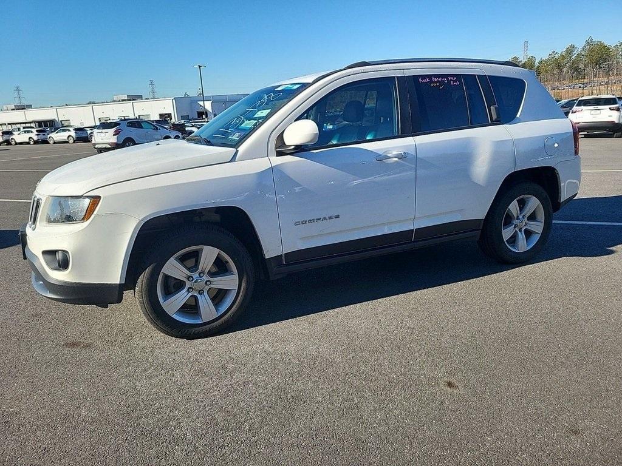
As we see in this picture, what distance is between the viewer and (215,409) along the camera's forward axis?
8.77 ft

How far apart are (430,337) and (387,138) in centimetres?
167

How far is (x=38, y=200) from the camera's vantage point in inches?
137

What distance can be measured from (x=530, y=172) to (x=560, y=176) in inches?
13.3

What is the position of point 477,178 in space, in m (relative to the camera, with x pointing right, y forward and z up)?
(1.52, 4.29, 0.50)

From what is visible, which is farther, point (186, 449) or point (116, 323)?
point (116, 323)

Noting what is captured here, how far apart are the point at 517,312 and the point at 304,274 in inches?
79.3

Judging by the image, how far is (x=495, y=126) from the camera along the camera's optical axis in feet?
14.5

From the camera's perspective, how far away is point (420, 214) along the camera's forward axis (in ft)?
13.5

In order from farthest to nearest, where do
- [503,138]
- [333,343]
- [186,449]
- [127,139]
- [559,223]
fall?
[127,139] > [559,223] > [503,138] > [333,343] > [186,449]

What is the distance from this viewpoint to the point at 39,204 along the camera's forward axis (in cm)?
345

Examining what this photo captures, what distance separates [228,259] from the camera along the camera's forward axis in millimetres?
3498

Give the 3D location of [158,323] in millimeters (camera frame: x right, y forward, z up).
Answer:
(-1091, 3375, -647)

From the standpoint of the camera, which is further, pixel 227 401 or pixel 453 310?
pixel 453 310

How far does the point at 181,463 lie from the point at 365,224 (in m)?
2.28

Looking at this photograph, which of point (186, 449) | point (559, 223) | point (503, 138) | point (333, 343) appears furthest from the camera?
point (559, 223)

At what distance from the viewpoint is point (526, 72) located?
4785mm

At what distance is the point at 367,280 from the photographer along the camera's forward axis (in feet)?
14.7

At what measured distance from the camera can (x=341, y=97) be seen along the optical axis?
3881 mm

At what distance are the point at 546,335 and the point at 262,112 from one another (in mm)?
2751

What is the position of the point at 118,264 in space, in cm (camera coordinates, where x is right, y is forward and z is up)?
(-131, 321, -21)

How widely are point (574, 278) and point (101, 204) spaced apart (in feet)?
13.3

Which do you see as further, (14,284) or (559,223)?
(559,223)
